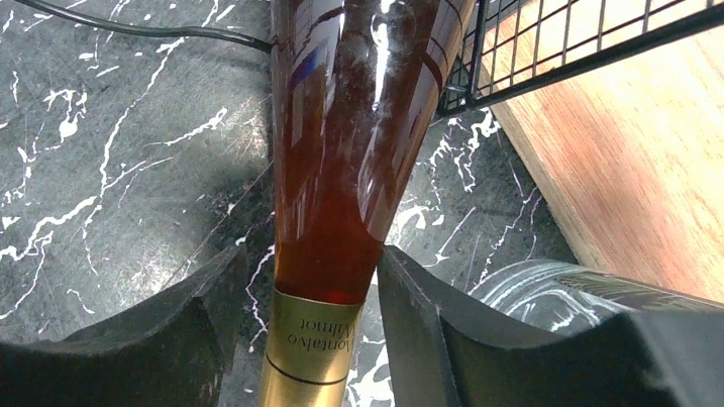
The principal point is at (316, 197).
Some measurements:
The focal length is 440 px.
Q1. If the gripper had to move its fingertip point to the amber bottle, what x, y, z displacement in centimeters along the camera axes (x right, y up, z backward) would that be?
A1. [1.6, 6.9, 3.4]

Q2. Could you estimate how far the gold foil is from the gripper's fingertips in each direction? Please give signed x, y, z in centimeters, where the axes are x right, y up, z backward.
A2. [0.0, -1.9, 2.2]

